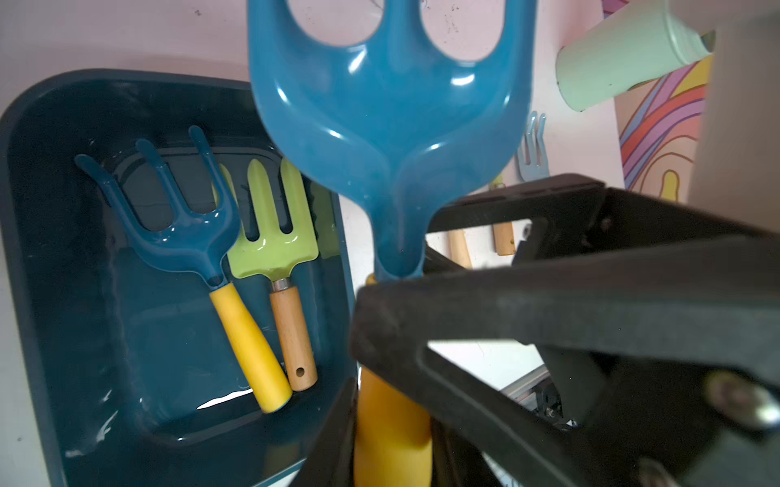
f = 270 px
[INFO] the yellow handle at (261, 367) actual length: 98 mm.
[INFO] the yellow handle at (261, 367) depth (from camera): 212 mm.
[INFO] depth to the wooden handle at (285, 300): 222 mm.
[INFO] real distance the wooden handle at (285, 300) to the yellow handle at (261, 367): 51 mm.
